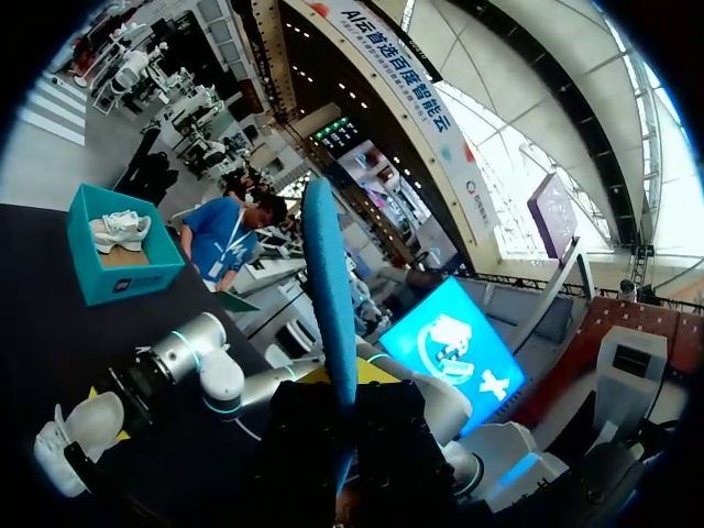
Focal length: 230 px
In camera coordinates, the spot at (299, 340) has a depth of 2.89 metres.
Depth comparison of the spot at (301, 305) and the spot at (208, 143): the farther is the spot at (208, 143).
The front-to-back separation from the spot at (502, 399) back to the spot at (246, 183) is 2.15 metres.
